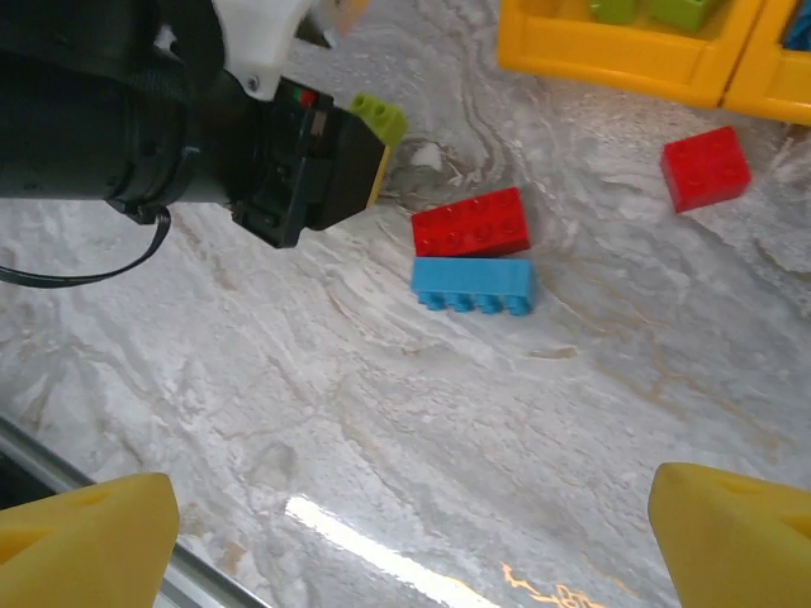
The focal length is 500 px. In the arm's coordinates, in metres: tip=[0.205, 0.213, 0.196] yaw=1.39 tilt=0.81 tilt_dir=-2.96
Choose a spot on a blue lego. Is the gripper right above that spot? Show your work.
Blue lego: at (473, 284)
Spot straight below the gripper: (536, 466)
Offset right in the image ≈ -0.019 m
Offset up in the image ≈ 0.091 m
Image right, in the arm's axes = (cos(yaw), sin(yaw)) = (cos(1.39), sin(1.39)) = (0.180, 0.984)
Image up, in the arm's axes = (-sin(yaw), cos(yaw)) = (-0.984, 0.180)
Move = offset right × image right + offset up × image up = -0.019 × (0.180, 0.984) + 0.091 × (-0.984, 0.180) = (-0.093, -0.002) m
Target = tip + move = (0.205, 0.213) + (-0.093, -0.002) = (0.112, 0.211) m
Length of the move = √((-0.093)² + (-0.002)²) = 0.093 m
Lined up (within 0.02 m)? 0.093 ≥ 0.02, so no
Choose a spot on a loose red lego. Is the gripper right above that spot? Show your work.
Loose red lego: at (470, 222)
Spot straight below the gripper: (536, 466)
Offset right in the image ≈ -0.020 m
Offset up in the image ≈ 0.132 m
Image right, in the arm's axes = (cos(yaw), sin(yaw)) = (cos(1.39), sin(1.39)) = (0.180, 0.984)
Image up, in the arm's axes = (-sin(yaw), cos(yaw)) = (-0.984, 0.180)
Move = offset right × image right + offset up × image up = -0.020 × (0.180, 0.984) + 0.132 × (-0.984, 0.180) = (-0.133, 0.004) m
Target = tip + move = (0.205, 0.213) + (-0.133, 0.004) = (0.072, 0.217) m
Length of the move = √((-0.133)² + 0.004²) = 0.133 m
Lined up (within 0.02 m)? 0.133 ≥ 0.02, so no
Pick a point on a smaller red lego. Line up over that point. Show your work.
Smaller red lego: at (705, 166)
Spot straight below the gripper: (536, 466)
Offset right in the image ≈ 0.099 m
Offset up in the image ≈ 0.139 m
Image right, in the arm's axes = (cos(yaw), sin(yaw)) = (cos(1.39), sin(1.39)) = (0.180, 0.984)
Image up, in the arm's axes = (-sin(yaw), cos(yaw)) = (-0.984, 0.180)
Move = offset right × image right + offset up × image up = 0.099 × (0.180, 0.984) + 0.139 × (-0.984, 0.180) = (-0.119, 0.122) m
Target = tip + move = (0.205, 0.213) + (-0.119, 0.122) = (0.086, 0.335) m
Length of the move = √((-0.119)² + 0.122²) = 0.170 m
Already lined up (within 0.02 m)? 0.170 ≥ 0.02, so no
